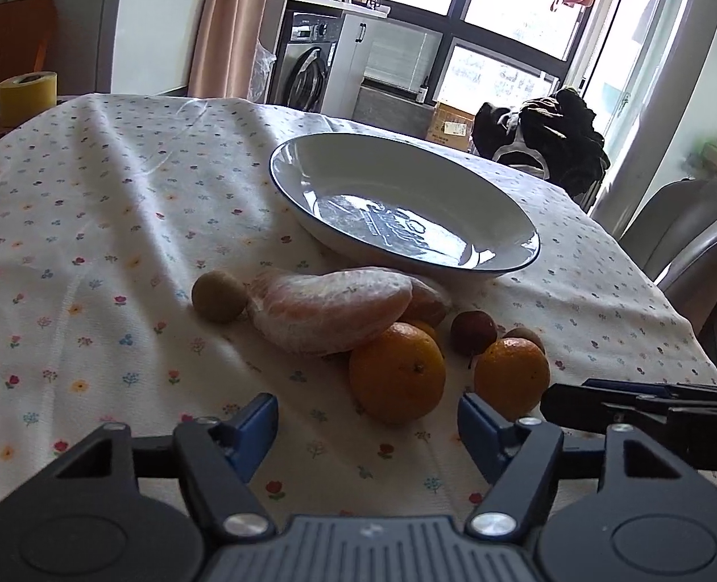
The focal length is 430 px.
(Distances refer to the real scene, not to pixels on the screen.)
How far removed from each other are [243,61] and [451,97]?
1.899m

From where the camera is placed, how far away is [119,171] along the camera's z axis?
10.94 inches

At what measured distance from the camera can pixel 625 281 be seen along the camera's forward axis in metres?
0.386

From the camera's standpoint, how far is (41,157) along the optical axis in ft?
0.940

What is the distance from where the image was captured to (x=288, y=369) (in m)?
0.195

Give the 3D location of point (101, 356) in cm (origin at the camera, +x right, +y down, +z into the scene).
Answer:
(-11.9, 2.9, 16.9)

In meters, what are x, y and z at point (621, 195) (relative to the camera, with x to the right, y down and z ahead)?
(0.859, -0.318, 1.168)

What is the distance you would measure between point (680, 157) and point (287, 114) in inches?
50.09

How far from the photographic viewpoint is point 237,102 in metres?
0.489

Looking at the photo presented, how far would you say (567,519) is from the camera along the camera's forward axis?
0.055 m

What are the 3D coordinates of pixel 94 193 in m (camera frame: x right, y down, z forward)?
(-0.196, -0.073, 0.264)

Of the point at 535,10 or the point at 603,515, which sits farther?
the point at 535,10

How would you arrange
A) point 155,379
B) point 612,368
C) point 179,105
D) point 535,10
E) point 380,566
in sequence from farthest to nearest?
1. point 535,10
2. point 179,105
3. point 612,368
4. point 155,379
5. point 380,566

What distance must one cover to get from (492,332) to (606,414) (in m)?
0.099

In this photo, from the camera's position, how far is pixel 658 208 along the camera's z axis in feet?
3.422

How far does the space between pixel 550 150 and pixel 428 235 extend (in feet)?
3.381

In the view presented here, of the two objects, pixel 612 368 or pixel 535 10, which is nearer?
pixel 612 368

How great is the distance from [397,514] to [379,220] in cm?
22.4

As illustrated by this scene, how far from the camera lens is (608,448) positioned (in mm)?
75

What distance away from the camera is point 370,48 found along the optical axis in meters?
2.454

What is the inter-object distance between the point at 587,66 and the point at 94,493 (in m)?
2.683

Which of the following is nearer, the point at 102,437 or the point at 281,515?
the point at 102,437

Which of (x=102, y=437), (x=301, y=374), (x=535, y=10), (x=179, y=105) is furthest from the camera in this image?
(x=535, y=10)
